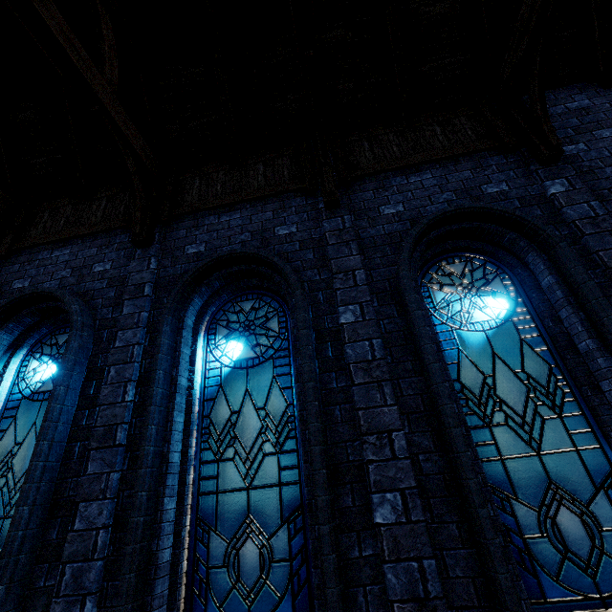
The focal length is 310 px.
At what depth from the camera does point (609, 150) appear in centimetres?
426

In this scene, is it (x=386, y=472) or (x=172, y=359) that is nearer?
(x=386, y=472)

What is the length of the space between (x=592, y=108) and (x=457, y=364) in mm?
4696

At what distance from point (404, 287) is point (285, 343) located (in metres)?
1.69

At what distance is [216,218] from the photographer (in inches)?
195

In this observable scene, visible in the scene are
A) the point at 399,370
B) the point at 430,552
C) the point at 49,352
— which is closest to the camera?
the point at 430,552

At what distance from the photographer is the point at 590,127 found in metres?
4.53

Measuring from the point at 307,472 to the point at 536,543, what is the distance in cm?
213

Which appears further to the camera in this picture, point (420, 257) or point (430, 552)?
point (420, 257)

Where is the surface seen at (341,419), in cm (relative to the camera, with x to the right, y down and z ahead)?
(37, 117, 316)

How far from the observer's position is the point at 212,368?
4.11 m

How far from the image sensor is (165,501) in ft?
9.91

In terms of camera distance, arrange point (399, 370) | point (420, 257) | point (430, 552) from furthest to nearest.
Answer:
point (420, 257)
point (399, 370)
point (430, 552)

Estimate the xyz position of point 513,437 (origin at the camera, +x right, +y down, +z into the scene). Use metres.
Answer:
(2.15, 1.36, 3.16)

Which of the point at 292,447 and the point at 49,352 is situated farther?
the point at 49,352

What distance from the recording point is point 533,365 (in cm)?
346

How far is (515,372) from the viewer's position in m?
3.46

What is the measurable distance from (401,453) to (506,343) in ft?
6.27

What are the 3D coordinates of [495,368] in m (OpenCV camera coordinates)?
(2.18, 0.72, 3.51)

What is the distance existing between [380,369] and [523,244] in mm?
2390

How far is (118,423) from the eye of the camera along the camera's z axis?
3479 mm

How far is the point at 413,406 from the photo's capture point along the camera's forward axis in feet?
10.2

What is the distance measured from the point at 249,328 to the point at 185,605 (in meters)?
2.94
